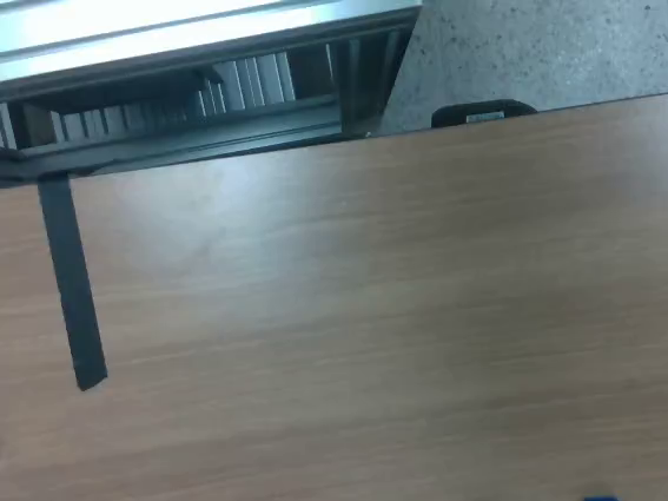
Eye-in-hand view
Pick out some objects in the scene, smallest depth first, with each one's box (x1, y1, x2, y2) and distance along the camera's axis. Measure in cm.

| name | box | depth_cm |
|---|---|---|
| black tape strip | [38, 176, 107, 391] | 53.5 |
| black plastic part | [431, 99, 537, 128] | 86.9 |

